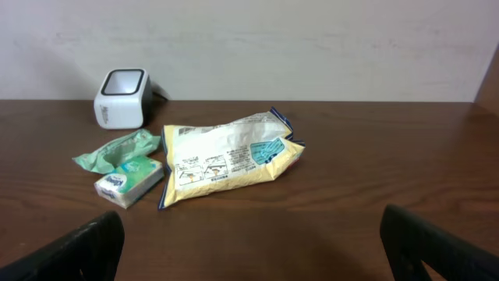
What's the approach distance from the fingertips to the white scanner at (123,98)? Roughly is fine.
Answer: About 38 centimeters along the axis.
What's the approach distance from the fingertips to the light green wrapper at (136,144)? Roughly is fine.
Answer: About 28 centimeters along the axis.
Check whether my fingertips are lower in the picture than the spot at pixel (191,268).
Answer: No.
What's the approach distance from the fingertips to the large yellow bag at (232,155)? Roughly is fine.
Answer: About 22 centimeters along the axis.
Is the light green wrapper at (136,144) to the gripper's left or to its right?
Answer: Looks like left.
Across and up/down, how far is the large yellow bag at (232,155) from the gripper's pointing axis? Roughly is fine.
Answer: To center the large yellow bag at (232,155) on the tool axis, the gripper moves 2 centimeters to the left and 9 centimeters down.
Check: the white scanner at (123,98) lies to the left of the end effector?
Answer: Yes
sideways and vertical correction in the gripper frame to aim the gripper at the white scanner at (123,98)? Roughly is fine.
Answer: The in-plane displacement from the gripper axis to the white scanner at (123,98) amounts to 23 centimeters to the left and 5 centimeters down.
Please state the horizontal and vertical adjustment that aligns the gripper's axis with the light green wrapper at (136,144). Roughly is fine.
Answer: Shift 18 centimeters to the left and 10 centimeters down.
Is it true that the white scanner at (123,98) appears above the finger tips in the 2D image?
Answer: Yes.
